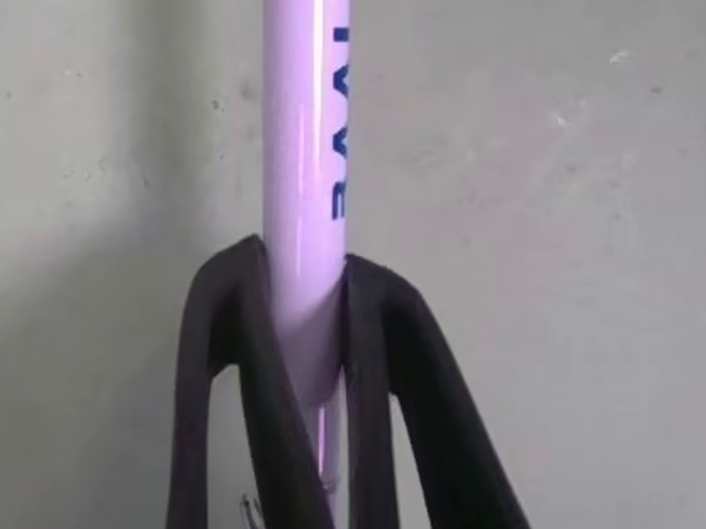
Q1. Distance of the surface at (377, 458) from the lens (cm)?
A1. I'd say 9.8 cm.

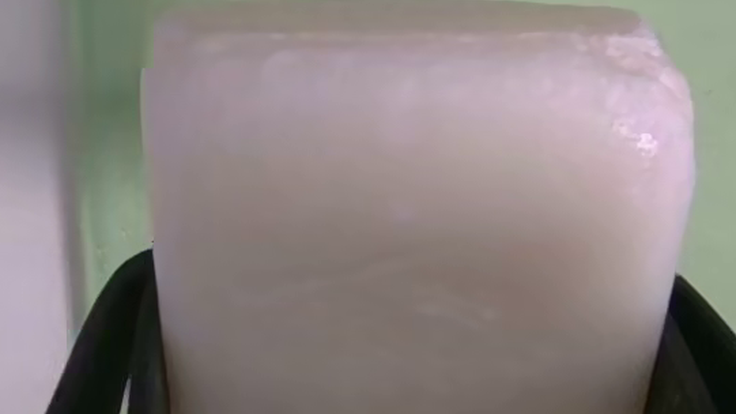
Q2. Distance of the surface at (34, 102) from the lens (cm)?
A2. I'd say 23.5 cm.

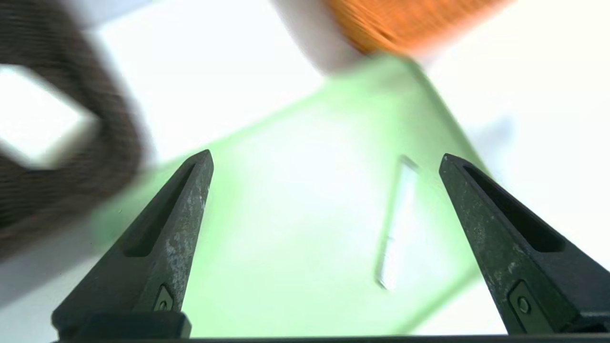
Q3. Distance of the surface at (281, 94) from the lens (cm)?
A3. I'd say 34.7 cm.

